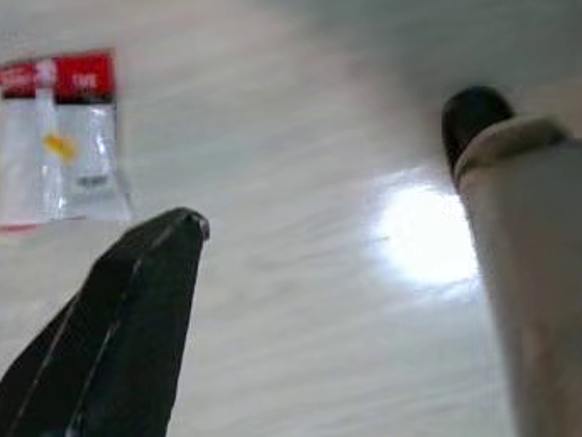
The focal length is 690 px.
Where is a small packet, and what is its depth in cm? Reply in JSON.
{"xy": [61, 175], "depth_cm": 65.5}
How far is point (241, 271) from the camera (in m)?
0.67
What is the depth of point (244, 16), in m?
0.63
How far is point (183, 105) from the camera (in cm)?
64.1
